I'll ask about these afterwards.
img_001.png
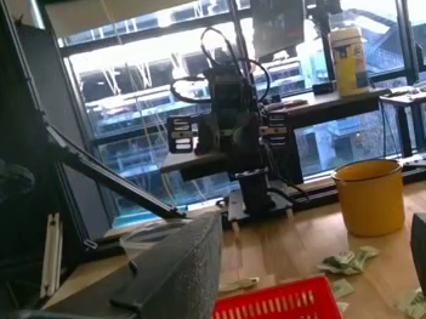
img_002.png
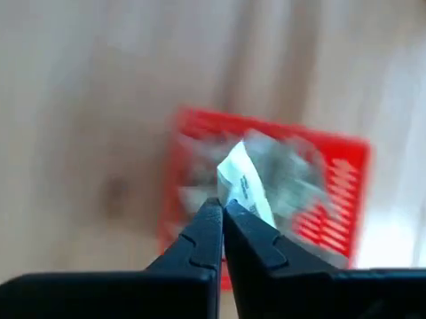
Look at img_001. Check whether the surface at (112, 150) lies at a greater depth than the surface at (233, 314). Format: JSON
{"result": true}
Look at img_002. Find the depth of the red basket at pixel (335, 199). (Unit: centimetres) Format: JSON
{"result_cm": 23}
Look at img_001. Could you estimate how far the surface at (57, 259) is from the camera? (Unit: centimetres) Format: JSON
{"result_cm": 69}
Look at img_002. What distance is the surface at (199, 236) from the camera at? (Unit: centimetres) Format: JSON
{"result_cm": 7}
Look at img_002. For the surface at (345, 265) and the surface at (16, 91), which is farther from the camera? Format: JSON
{"result": "surface at (345, 265)"}
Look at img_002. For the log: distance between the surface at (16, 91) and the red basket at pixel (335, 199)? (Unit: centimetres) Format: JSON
{"result_cm": 24}
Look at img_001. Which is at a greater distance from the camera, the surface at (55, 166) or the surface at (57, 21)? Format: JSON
{"result": "surface at (57, 21)"}
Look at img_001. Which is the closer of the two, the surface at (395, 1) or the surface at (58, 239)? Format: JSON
{"result": "surface at (58, 239)"}
